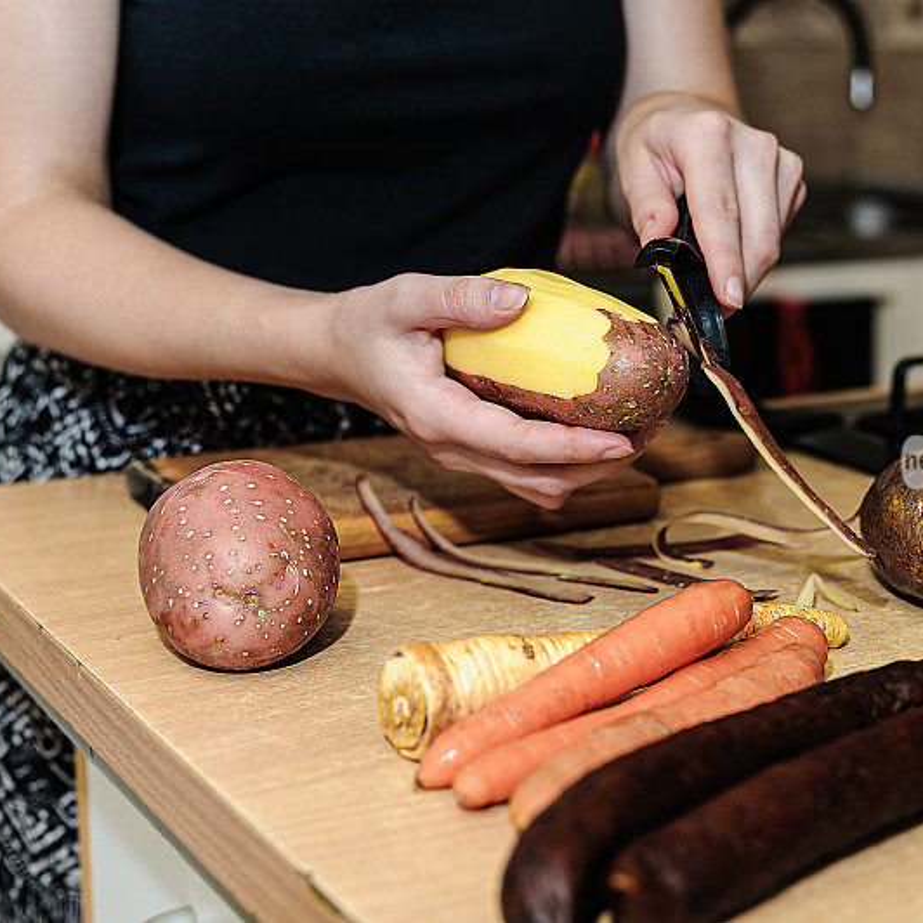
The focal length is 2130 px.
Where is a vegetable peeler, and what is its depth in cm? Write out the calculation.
Pixel: (689, 297)
Endpoints: (679, 196), (712, 391)
Apparent span = √((712 − 679)² + (391 − 196)²) = 198 px
True span ≈ 9.4 cm
Distance = focal length × true span / apparent span = 2130 × 9.4 / 198 = 101.1 cm
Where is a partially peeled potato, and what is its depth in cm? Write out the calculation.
Pixel: (573, 358)
Endpoints: (443, 335), (687, 379)
Apparent span = √((687 − 443)² + (379 − 335)²) = 248 px
True span ≈ 11.0 cm
Distance = focal length × true span / apparent span = 2130 × 11.0 / 248 = 94.5 cm
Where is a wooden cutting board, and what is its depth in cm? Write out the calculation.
Pixel: (415, 477)
Endpoints: (129, 472), (654, 509)
Apparent span = √((654 − 129)² + (509 − 472)²) = 526 px
True span ≈ 27.6 cm
Distance = focal length × true span / apparent span = 2130 × 27.6 / 526 = 111.8 cm
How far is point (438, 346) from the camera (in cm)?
95.2
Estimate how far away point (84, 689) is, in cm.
90.4
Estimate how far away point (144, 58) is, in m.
1.134
